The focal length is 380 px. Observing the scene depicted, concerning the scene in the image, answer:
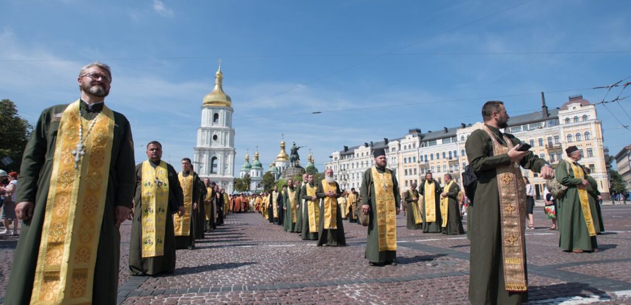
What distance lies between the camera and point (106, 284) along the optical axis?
2.85 meters

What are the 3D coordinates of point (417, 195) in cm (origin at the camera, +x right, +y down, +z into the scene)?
(435, 184, 1616)

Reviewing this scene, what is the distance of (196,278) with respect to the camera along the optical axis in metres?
5.46

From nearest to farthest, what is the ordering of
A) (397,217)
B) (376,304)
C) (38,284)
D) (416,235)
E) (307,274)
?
(38,284), (376,304), (307,274), (416,235), (397,217)

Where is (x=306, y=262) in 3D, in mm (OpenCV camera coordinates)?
(-162, 1992, 6875)

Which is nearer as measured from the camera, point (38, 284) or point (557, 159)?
point (38, 284)

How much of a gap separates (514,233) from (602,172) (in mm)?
64902

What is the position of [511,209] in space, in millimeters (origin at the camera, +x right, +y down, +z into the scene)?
(1923, 561, 3709)

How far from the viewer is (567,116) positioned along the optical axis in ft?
195

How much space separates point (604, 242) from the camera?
8797 mm

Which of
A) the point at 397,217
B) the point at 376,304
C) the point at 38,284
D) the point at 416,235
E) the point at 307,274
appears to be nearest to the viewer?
the point at 38,284

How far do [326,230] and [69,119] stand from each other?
7391 mm

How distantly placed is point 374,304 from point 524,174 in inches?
2344

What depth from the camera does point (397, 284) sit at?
16.0ft

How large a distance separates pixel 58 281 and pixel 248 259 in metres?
4.85

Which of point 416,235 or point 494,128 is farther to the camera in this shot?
point 416,235

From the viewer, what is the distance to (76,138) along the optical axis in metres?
3.01

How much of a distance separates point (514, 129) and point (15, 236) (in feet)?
236

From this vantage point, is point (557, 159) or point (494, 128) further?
point (557, 159)

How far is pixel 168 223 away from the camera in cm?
641

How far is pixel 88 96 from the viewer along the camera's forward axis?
3205mm

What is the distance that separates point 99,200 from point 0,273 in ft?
14.6

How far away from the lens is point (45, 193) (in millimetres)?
2830
